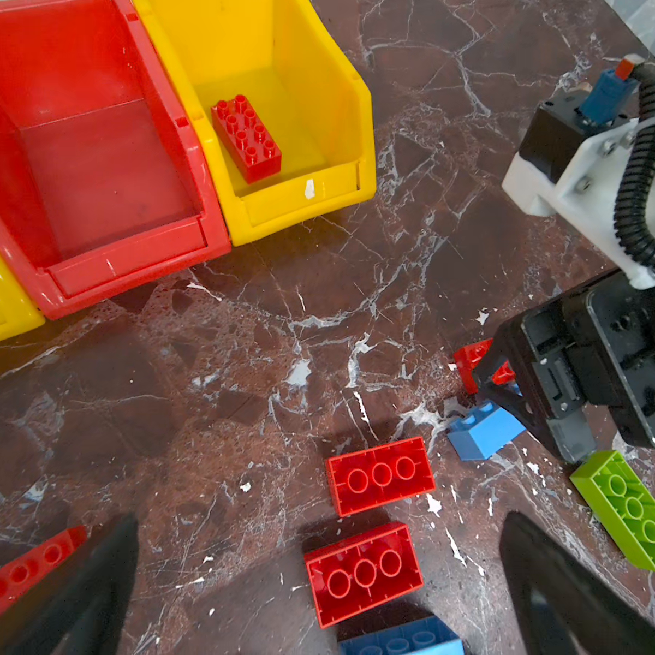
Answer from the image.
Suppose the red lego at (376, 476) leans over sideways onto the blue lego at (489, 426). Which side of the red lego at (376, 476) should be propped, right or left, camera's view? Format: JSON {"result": "right"}
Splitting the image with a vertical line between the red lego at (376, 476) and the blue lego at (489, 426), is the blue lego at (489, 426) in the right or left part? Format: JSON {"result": "right"}
